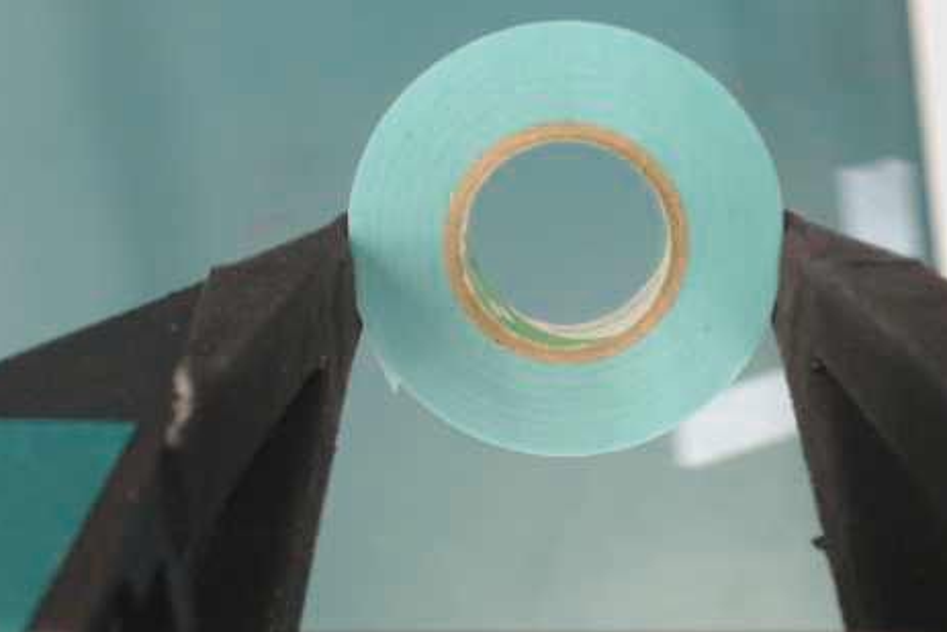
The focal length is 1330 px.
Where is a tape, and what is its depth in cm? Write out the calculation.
Position in the image: (532, 385)
Opposite edges: (566, 23), (566, 455)
Apparent size = 455 - 23 = 432 px
True size ≈ 5.3 cm
Distance from the camera = focal length · true size / apparent size = 1330 · 5.3 / 432 = 16.3 cm
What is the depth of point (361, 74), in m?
0.320
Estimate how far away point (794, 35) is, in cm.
34.7
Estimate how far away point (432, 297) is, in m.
0.162
